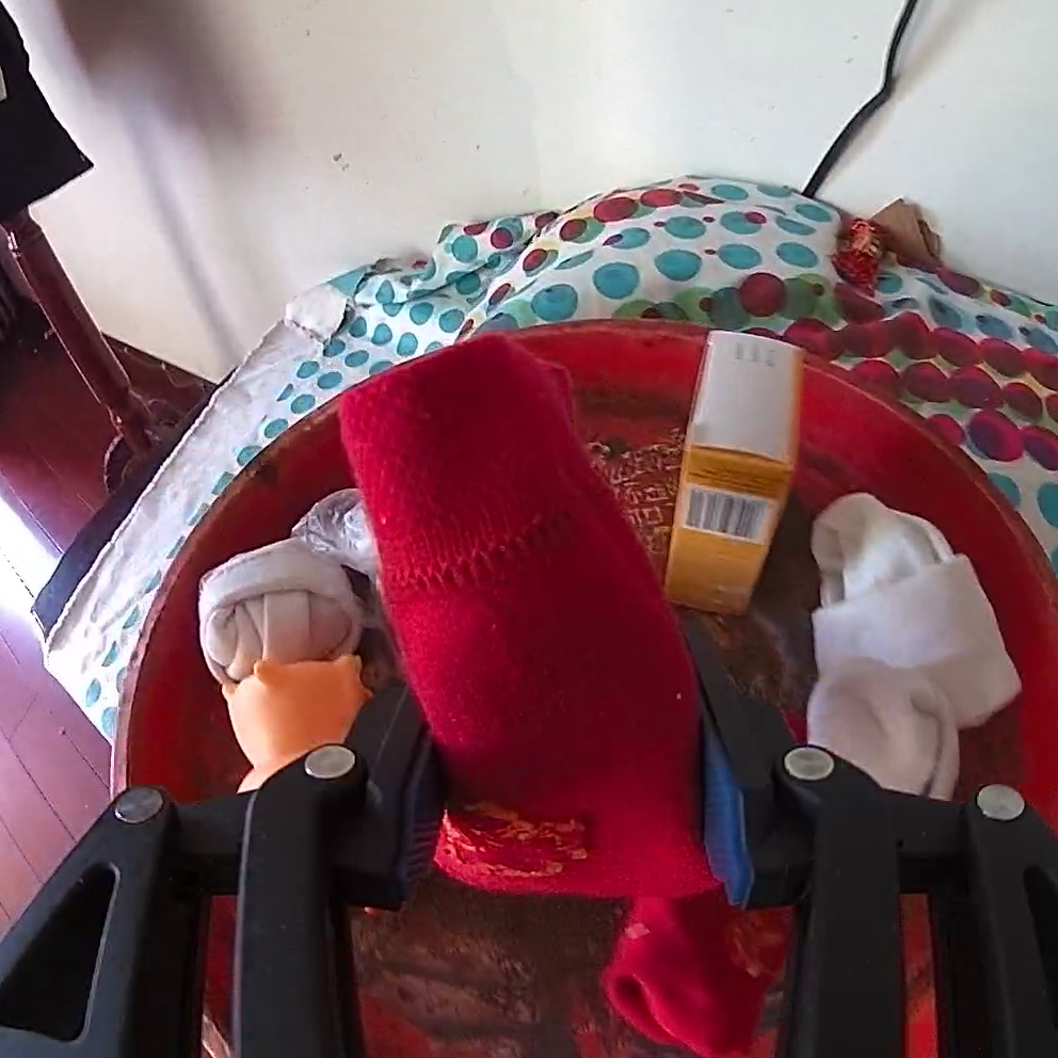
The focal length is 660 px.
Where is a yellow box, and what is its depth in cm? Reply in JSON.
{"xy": [734, 473], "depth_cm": 16.9}
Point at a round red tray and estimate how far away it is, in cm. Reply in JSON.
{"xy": [1048, 579], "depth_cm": 17.9}
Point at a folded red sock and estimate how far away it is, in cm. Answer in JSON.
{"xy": [514, 579], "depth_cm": 8.3}
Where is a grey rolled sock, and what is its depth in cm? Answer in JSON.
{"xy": [281, 616], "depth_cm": 19.3}
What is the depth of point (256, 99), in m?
0.560
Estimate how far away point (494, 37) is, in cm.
41.0
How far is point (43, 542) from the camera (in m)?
1.052
